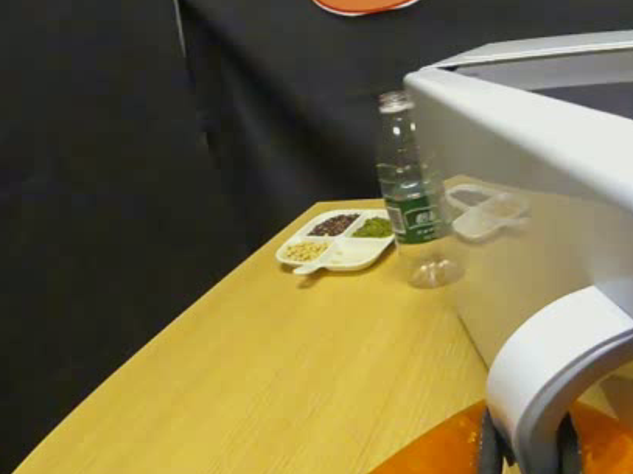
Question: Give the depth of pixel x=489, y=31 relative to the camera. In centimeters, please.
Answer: Roughly 65.5 cm.

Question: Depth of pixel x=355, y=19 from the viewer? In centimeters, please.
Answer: Roughly 73.2 cm.

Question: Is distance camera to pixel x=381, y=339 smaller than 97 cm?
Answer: Yes.

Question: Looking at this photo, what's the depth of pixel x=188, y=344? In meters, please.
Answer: Roughly 0.508 m.

